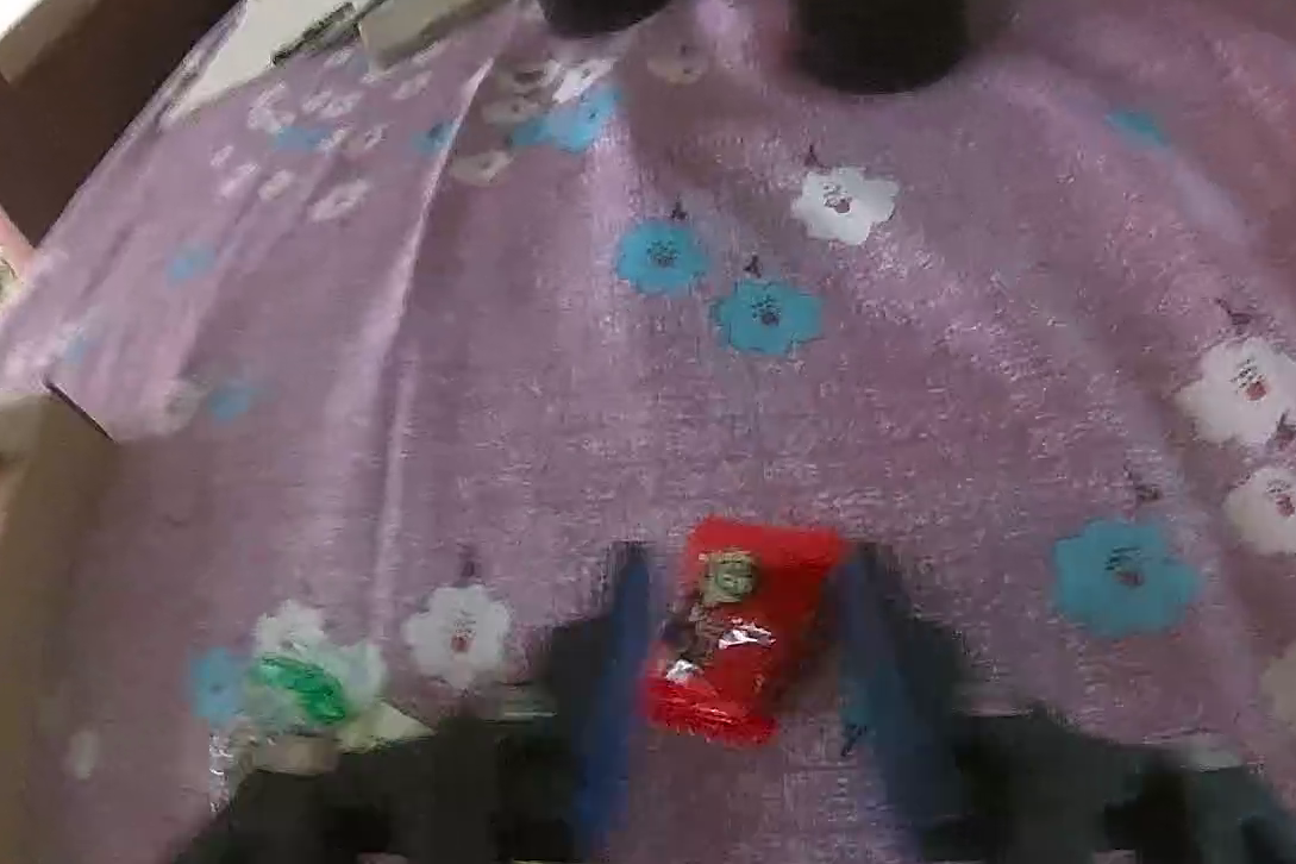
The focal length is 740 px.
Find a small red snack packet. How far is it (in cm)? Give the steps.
Location: (739, 637)
Opposite edges: (677, 605), (812, 650)
Apparent size = √((812 - 677)² + (650 - 605)²) = 142 px
True size ≈ 2.5 cm
Depth = focal length · true size / apparent size = 740 · 2.5 / 142 = 13.0 cm
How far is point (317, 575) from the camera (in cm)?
15.3
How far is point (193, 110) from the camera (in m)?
0.371
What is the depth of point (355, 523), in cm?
15.9
